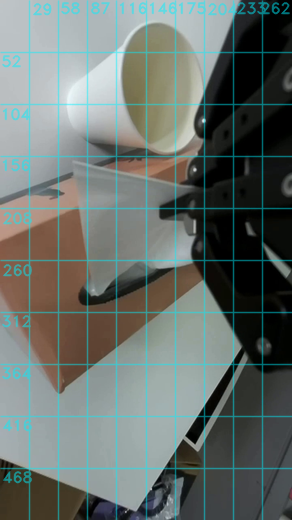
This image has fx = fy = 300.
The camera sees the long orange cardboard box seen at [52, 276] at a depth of 18.5 centimetres.
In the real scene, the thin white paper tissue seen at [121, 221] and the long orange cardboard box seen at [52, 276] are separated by 5.7 centimetres, point to point.
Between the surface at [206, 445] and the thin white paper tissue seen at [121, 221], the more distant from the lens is the surface at [206, 445].
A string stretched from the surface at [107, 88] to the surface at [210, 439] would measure 126.1 centimetres.
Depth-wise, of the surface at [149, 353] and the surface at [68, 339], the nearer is the surface at [68, 339].
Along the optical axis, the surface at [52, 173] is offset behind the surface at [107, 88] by 7.7 centimetres.
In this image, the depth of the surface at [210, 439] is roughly 114.0 centimetres.
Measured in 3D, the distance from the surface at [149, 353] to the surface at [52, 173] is 29.0 centimetres.
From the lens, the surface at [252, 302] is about 9.1 centimetres away.
